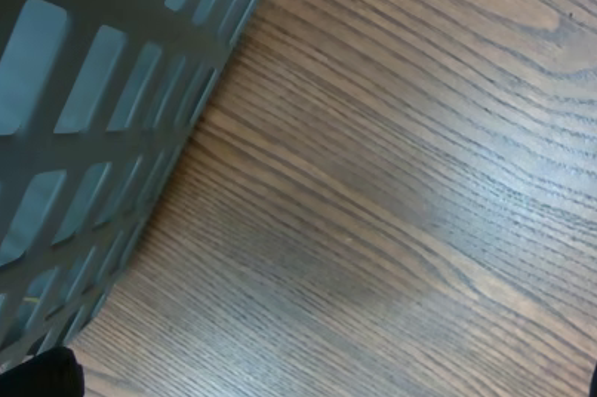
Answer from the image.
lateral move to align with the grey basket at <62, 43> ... 5.1 cm to the left.
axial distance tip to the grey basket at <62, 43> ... 2.7 cm.
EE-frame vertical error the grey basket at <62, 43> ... 6.0 cm up.
